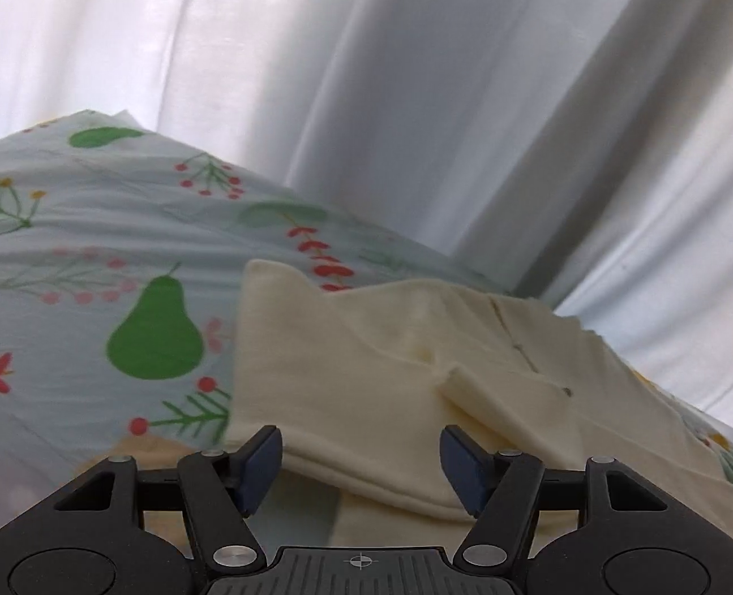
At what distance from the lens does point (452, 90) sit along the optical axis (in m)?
0.35

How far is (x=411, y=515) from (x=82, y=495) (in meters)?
0.16

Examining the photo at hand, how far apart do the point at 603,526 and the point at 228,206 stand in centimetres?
34.4

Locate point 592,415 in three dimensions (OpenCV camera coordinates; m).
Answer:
(0.195, 0.098, 0.316)

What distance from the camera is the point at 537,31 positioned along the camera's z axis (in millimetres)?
299

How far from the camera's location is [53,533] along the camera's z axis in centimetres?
5.1

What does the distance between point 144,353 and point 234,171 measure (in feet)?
0.77

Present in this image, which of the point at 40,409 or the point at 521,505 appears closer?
the point at 521,505

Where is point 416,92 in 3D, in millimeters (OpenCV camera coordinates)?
(46, -191, 358)

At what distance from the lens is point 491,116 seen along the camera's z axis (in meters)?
0.36

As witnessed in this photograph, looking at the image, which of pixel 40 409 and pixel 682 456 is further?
pixel 682 456

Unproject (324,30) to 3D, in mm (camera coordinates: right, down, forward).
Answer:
(-38, -253, 341)

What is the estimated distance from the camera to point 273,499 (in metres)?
0.18

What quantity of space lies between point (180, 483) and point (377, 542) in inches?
4.96

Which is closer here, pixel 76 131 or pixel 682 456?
pixel 682 456

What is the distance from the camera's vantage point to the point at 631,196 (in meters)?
0.37

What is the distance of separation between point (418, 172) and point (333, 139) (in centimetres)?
8.9

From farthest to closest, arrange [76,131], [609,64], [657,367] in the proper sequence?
[657,367], [76,131], [609,64]

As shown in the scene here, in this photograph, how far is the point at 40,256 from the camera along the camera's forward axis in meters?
0.23

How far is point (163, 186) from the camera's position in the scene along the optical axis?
331 millimetres

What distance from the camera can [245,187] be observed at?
14.59 inches

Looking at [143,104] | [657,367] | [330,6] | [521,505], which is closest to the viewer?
[521,505]

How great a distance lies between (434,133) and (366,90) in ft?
0.25
